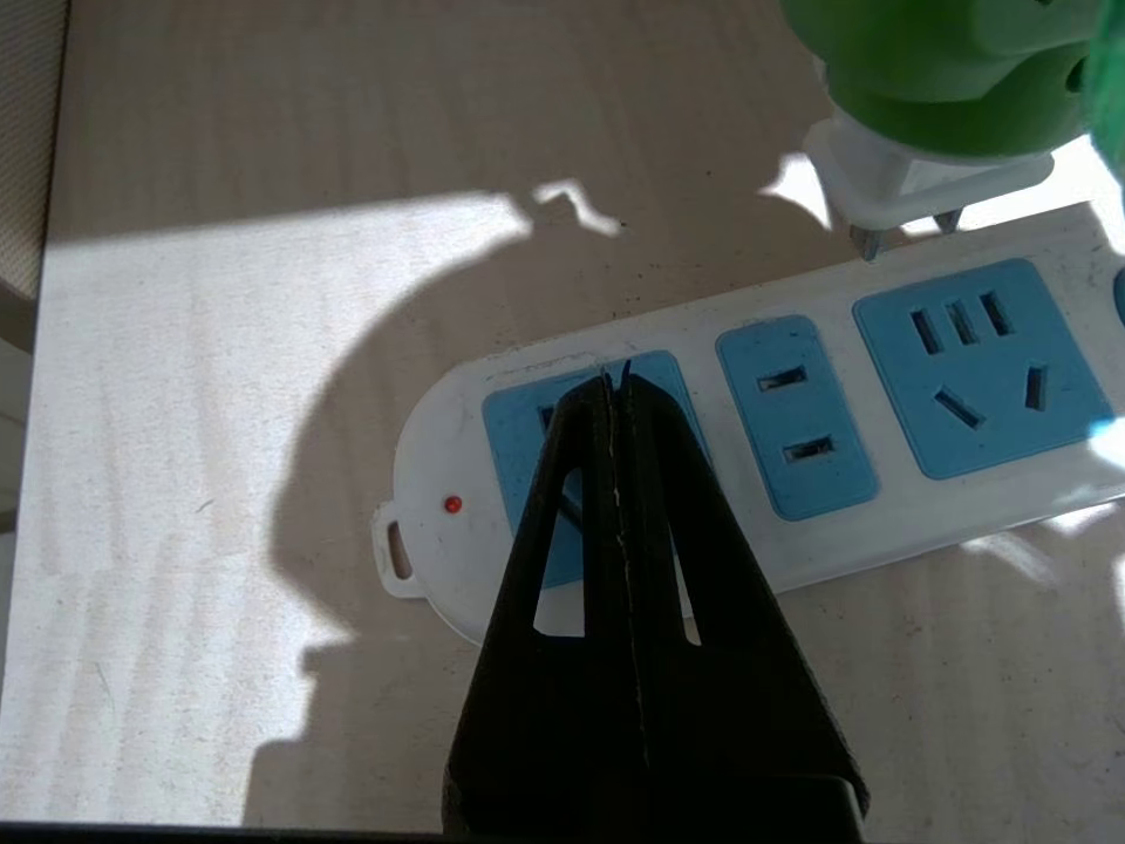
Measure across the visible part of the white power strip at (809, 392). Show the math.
Actual size ≈ 5.7 cm
Opposite edges: (781, 281), (855, 571)
Size in the image = √((855 - 781)² + (571 - 281)²) = 299 px
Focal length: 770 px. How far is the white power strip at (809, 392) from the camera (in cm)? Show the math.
Distance = focal length × actual size / size in the image = 770 × 5.7 / 299 = 14.7 cm
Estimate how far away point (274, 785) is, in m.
0.15
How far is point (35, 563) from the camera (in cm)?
16.3
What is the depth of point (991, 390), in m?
0.14
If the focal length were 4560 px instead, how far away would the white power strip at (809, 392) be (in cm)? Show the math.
Distance = focal length × actual size / size in the image = 4560 × 5.7 / 299 = 86.9 cm
